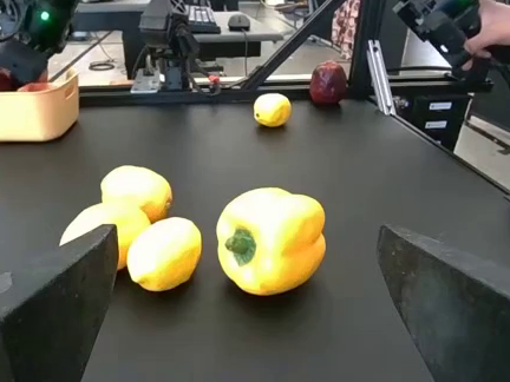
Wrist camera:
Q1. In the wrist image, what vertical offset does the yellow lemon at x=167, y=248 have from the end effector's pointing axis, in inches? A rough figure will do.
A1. down 4 inches

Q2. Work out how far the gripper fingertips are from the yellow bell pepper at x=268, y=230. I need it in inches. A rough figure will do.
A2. 7 inches

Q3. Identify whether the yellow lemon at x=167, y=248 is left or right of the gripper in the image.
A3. left

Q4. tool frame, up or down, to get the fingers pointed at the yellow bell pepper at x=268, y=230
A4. down

